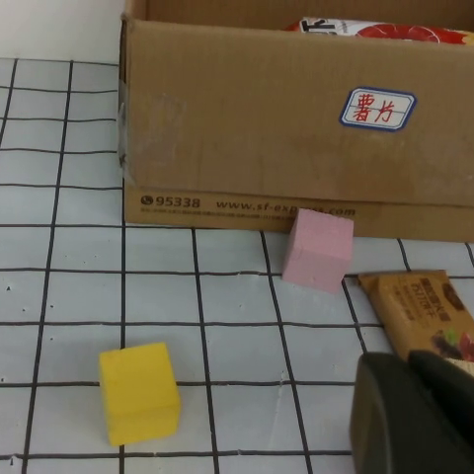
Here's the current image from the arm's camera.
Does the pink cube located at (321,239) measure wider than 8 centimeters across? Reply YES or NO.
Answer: NO
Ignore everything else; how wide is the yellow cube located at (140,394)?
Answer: I'd estimate 3.8 centimeters.
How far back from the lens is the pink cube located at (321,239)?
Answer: It's roughly 38.9 centimeters from the lens.
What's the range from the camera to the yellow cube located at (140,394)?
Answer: Roughly 30.6 centimeters.
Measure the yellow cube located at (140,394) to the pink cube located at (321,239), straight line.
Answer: I'd say 16.2 centimeters.
